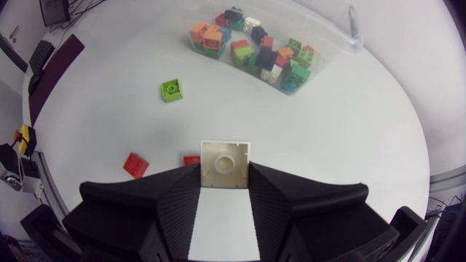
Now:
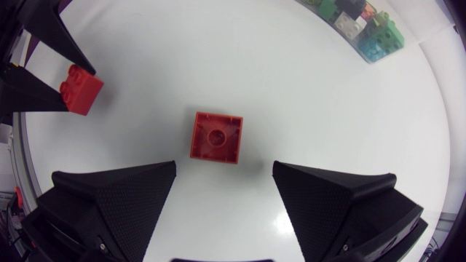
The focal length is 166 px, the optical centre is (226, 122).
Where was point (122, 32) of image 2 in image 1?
[126, 109]
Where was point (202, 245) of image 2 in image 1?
[200, 226]
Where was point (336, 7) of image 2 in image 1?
[257, 66]
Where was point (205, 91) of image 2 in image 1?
[185, 143]
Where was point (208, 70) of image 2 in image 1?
[185, 131]
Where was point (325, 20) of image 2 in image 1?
[253, 74]
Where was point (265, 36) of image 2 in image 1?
[213, 102]
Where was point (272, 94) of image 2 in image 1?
[220, 137]
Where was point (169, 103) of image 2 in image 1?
[168, 152]
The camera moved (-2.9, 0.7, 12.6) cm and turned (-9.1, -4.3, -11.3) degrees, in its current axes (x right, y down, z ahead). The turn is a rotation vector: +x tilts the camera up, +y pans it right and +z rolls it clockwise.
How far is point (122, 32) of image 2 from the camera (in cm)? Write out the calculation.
Match in image 1: (126, 109)
Lens distortion: too large to triangulate
Depth: about 15.2 cm
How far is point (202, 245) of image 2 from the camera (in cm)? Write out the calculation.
Match in image 1: (200, 226)
Lens distortion: too large to triangulate
Depth: about 11.4 cm
